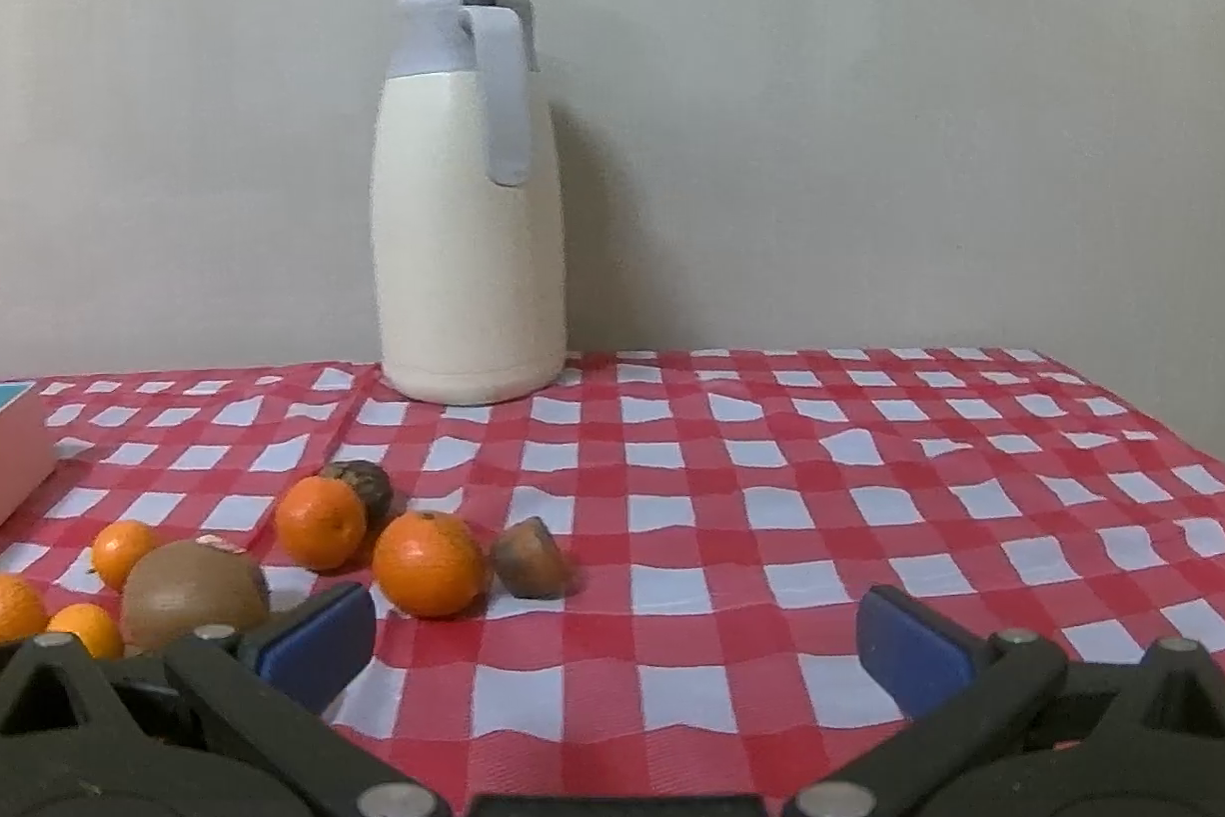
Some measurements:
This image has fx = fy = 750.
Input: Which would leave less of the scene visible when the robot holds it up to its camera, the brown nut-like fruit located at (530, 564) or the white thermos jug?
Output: the white thermos jug
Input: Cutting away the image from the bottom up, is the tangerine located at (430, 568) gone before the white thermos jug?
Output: yes
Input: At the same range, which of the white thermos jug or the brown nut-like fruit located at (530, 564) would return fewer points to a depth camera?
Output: the brown nut-like fruit
